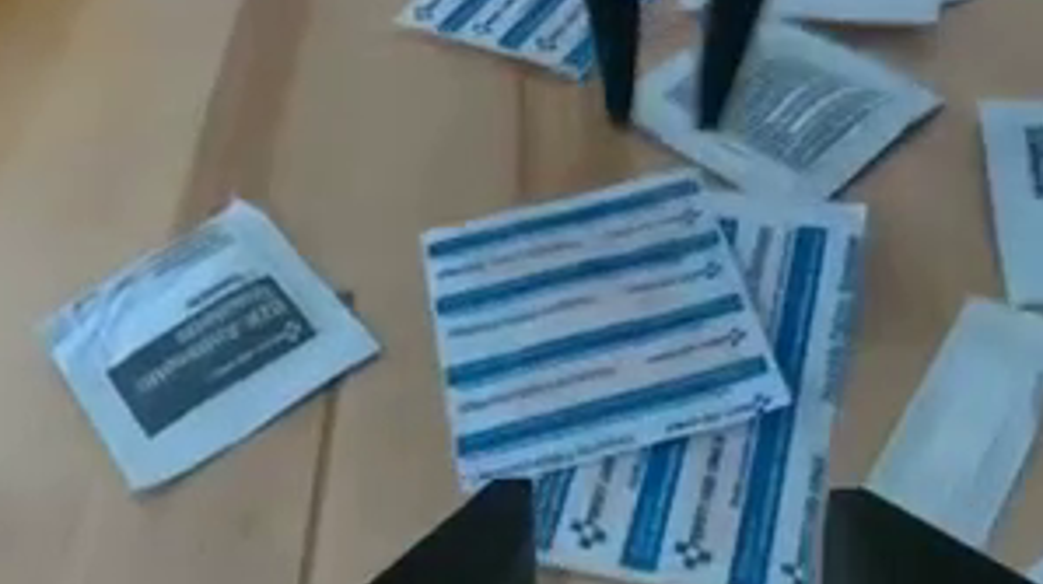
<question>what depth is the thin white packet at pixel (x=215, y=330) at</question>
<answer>22.3 cm</answer>
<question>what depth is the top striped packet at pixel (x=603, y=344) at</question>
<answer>21.4 cm</answer>
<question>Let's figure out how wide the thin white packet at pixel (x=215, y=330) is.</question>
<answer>5.0 cm</answer>
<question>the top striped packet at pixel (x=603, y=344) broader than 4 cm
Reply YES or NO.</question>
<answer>YES</answer>
